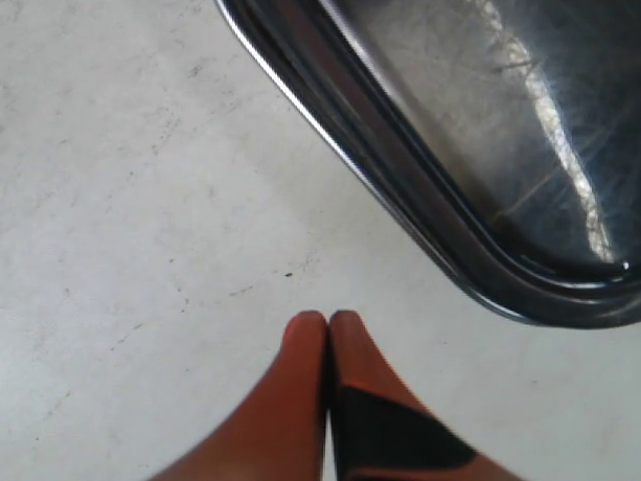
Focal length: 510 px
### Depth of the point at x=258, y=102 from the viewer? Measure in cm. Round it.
18 centimeters

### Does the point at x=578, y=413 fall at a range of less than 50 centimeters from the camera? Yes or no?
yes

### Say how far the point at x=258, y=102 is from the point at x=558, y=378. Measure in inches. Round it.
6 inches

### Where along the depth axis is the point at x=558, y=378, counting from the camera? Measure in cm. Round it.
20 centimeters

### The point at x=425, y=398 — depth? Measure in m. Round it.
0.20 meters

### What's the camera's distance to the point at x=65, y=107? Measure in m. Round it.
0.17 meters

